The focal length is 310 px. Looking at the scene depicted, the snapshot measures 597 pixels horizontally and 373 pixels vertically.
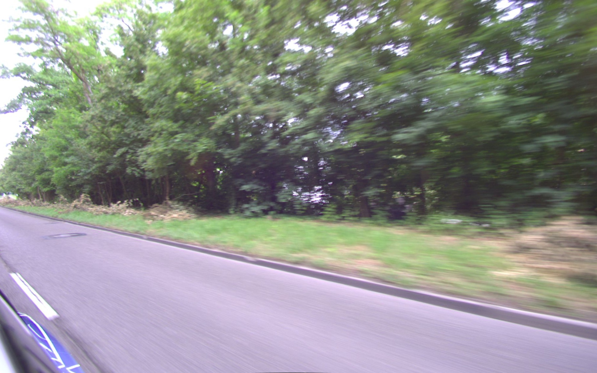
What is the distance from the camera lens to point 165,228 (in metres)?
10.1

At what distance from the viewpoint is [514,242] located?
5865 millimetres

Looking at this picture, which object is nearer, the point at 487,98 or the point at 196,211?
the point at 487,98

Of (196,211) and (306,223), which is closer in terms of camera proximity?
(306,223)

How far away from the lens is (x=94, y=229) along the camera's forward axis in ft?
41.4

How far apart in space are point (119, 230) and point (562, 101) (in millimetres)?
12837

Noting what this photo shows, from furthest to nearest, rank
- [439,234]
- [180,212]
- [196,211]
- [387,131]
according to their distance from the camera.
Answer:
[196,211] > [180,212] > [387,131] > [439,234]

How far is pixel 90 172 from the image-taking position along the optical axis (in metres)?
20.5

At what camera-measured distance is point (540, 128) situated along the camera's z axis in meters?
6.18

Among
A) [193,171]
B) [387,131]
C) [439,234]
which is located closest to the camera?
[439,234]

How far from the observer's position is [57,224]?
51.0 feet

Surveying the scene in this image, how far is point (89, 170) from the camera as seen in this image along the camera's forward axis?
20710 millimetres

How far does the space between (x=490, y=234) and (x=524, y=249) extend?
208cm

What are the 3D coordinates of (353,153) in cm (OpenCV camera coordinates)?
(163, -85, 848)

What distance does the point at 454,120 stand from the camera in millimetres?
6384

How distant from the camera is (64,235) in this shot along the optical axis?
1100cm

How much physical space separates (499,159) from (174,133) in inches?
444

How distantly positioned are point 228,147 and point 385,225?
6.06 m

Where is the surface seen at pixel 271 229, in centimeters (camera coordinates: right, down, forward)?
(-55, 107, 775)

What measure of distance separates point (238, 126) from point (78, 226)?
8.86 m

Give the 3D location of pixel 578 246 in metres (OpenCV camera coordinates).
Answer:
(3.67, 0.77, 4.00)

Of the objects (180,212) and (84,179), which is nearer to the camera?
(180,212)

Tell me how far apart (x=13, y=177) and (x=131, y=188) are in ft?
118
